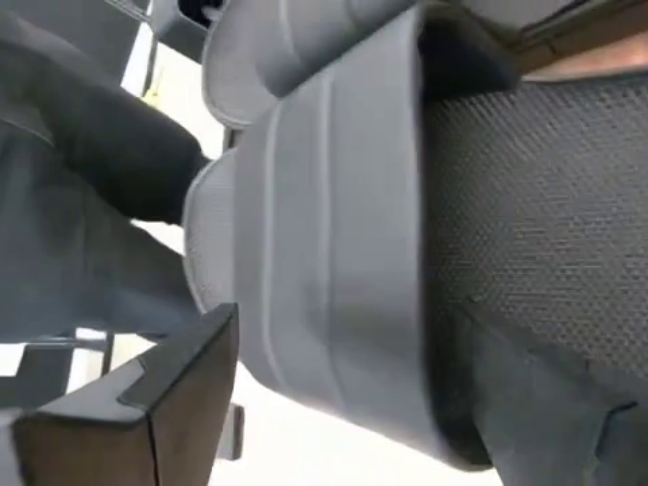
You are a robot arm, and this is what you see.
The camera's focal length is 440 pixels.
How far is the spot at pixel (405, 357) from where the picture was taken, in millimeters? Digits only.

106

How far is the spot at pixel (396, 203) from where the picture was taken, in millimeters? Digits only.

108

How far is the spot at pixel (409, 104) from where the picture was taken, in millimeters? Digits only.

108

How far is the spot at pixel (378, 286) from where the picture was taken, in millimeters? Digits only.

112

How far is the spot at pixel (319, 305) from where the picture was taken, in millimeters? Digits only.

127

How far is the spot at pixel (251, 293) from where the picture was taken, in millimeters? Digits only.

155

